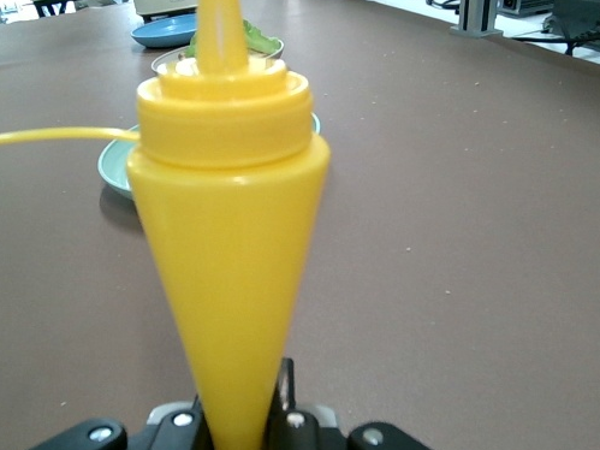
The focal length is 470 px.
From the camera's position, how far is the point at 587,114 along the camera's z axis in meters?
0.44

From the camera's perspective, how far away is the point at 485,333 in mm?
236

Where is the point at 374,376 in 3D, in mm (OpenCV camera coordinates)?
(35, 71, 222)

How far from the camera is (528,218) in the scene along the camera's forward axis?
313mm

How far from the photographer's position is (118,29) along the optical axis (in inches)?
44.19

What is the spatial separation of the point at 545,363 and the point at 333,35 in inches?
28.27

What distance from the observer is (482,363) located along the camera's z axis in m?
0.22

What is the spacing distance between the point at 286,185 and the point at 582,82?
55.0 centimetres

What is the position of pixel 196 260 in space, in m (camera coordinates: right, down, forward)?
(-0.018, 0.006, 0.082)

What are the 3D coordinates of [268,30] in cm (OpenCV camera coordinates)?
(-6.3, -38.6, 91.5)

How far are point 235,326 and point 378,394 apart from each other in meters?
0.14

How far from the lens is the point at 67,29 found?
1.21 meters

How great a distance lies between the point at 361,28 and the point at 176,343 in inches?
29.17

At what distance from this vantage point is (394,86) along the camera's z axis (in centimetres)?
56.1

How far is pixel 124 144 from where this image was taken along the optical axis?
44.3 cm

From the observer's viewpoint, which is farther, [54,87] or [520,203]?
[54,87]

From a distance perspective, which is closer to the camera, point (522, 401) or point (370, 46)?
point (522, 401)

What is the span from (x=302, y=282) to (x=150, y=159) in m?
0.21

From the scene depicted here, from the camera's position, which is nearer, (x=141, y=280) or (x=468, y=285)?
(x=468, y=285)

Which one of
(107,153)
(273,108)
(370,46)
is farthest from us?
(370,46)

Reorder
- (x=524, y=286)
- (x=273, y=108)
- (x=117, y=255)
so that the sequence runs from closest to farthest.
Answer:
(x=273, y=108) < (x=524, y=286) < (x=117, y=255)

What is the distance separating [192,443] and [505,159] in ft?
1.15

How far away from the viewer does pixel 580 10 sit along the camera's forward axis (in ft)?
2.05
